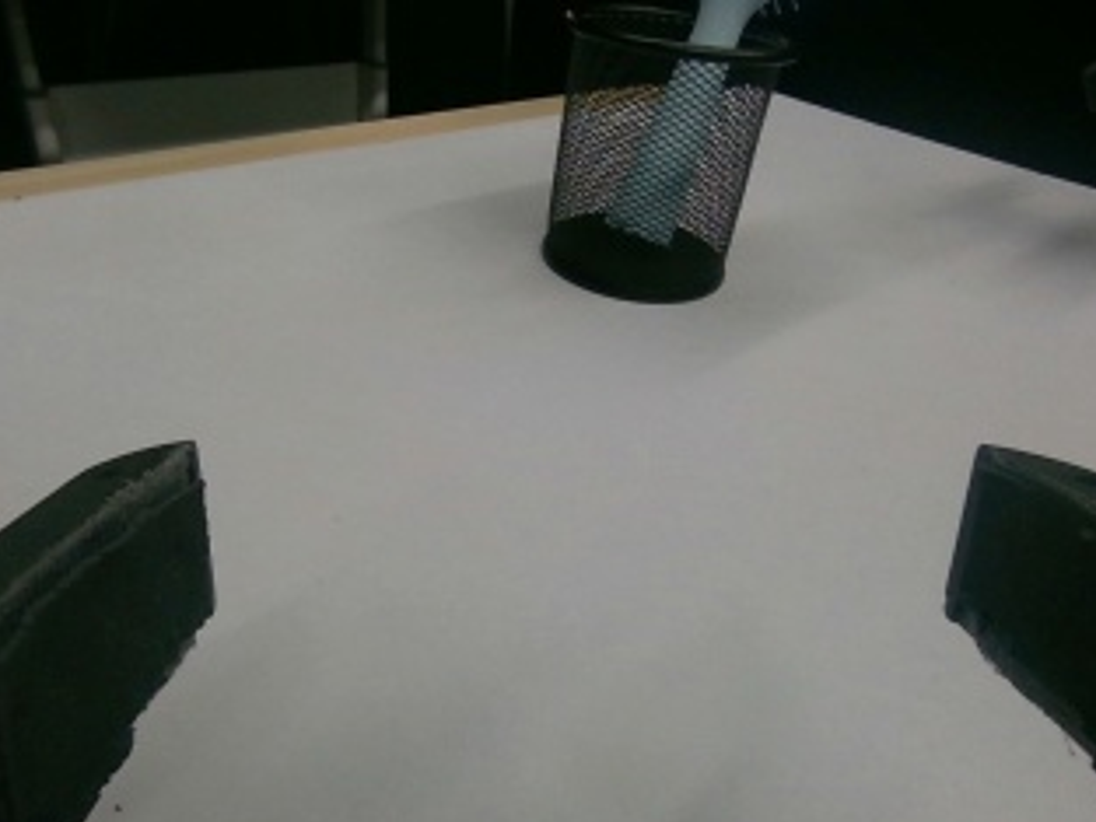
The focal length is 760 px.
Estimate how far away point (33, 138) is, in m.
1.416
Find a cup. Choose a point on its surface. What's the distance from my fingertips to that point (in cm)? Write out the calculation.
Where the fingertips would meet: pixel (575, 469), depth ≈ 11.4 cm
Cup: pixel (667, 96), depth ≈ 26.9 cm
Forward = object depth - fingertip depth = 26.9 - 11.4 = 15.5 cm
Right of the fingertips ≈ 4.6 cm
Down from the fingertips ≈ -12.3 cm
Distance = √(forward² + right² + down²) = √(15.5² + 4.6² + (-12.3)²) = 20.3 cm
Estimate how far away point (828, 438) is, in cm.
25.7
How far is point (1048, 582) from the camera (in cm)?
7.4
